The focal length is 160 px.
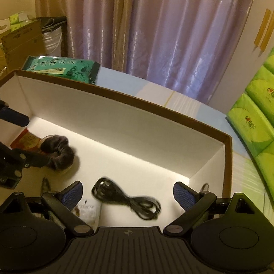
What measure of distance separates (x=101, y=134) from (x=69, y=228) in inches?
7.42

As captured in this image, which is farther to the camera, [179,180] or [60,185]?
[179,180]

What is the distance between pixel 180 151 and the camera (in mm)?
196

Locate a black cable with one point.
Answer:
(128, 200)

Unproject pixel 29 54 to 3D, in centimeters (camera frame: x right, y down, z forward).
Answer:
(-71.7, -58.5, 80.0)

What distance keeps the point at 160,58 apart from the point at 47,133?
106.7cm

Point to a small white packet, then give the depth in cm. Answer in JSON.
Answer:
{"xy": [88, 208], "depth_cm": 18.9}

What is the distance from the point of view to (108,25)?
3.148ft

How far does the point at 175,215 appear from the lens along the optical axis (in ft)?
0.67

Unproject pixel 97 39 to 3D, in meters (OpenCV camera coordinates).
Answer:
(-0.304, -0.788, 1.077)

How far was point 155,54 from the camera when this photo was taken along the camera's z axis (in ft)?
3.50

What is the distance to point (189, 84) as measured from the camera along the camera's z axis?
119.4 centimetres

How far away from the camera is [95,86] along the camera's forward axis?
0.17 meters

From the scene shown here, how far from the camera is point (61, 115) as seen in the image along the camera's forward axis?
0.780 feet

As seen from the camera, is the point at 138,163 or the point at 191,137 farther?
the point at 138,163

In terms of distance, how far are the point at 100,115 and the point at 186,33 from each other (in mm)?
1023

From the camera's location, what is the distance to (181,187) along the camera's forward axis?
0.370ft

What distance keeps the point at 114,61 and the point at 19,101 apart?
110.9 cm

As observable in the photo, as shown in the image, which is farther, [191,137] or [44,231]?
[191,137]
